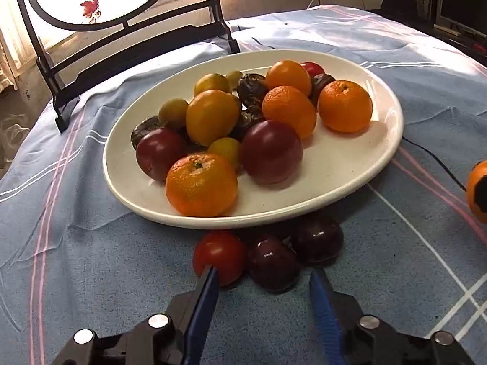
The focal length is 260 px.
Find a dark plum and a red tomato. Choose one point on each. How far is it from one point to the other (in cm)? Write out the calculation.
Dark plum: at (273, 263), depth ≈ 12.2 cm
Red tomato: at (220, 256), depth ≈ 12.6 cm
Offset across the image ≈ 2.6 cm
Depth offset = 12.6 - 12.2 = 0.4 cm
Distance = √(offset across the image² + depth offset²) = √(2.6² + 0.4²) = 2.6 cm
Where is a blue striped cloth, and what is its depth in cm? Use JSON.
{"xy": [99, 253], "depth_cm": 16.0}
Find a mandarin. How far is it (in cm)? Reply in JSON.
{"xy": [344, 106], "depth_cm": 17.5}
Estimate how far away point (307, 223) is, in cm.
13.1
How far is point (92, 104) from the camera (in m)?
0.343
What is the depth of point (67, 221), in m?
0.182
